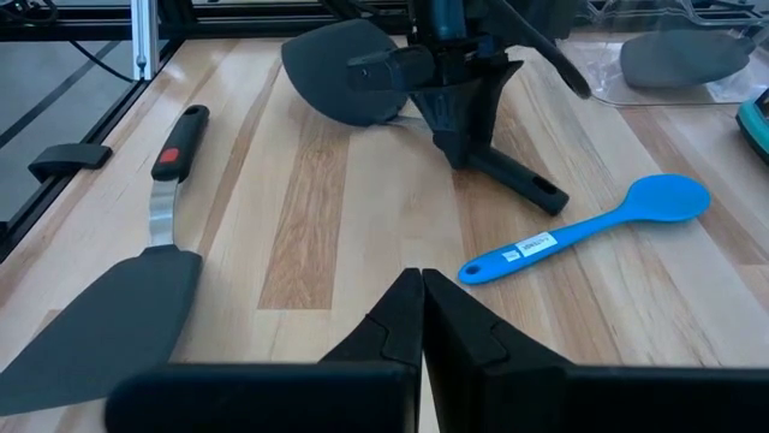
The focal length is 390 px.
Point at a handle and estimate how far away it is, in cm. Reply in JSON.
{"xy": [172, 166], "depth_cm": 29.2}
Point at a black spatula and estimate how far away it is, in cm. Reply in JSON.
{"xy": [111, 337], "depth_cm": 19.7}
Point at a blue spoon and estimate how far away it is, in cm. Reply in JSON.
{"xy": [666, 199], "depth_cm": 28.2}
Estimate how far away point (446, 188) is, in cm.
31.2
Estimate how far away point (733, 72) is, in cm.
39.1
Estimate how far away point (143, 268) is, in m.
0.25
